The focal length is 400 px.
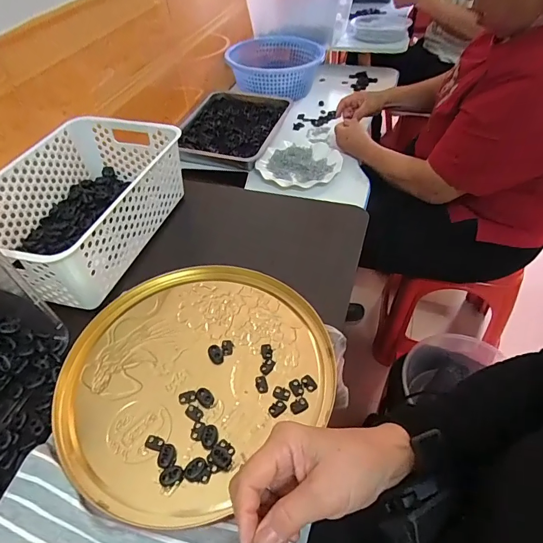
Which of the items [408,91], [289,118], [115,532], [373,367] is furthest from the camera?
[373,367]

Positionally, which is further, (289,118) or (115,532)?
(289,118)

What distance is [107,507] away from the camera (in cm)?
36.0

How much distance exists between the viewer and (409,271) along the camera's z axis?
3.195 feet

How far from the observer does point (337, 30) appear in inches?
53.83

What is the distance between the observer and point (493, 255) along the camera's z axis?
0.862m

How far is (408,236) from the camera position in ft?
2.847

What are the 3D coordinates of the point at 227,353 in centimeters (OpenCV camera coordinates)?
(-5.1, 9.5, 46.3)

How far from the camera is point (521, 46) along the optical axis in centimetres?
66.4

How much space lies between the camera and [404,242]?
875mm

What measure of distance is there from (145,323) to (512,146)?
652 mm

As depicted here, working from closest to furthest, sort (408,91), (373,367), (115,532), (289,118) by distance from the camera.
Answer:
1. (115,532)
2. (408,91)
3. (289,118)
4. (373,367)

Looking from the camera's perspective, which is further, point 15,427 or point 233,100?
point 233,100

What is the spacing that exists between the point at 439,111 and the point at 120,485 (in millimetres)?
781

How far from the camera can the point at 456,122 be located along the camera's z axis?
2.290 ft

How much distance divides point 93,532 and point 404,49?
1.493m

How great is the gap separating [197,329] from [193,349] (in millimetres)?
28

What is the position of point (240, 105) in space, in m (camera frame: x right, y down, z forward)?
(-0.085, -0.455, 1.103)

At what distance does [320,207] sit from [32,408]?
0.492 meters

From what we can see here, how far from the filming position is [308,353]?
1.497 ft

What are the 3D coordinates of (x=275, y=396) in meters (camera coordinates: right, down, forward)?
(0.005, 0.132, 0.425)

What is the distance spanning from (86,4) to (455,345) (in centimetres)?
106.9

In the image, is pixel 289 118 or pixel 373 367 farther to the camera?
pixel 373 367
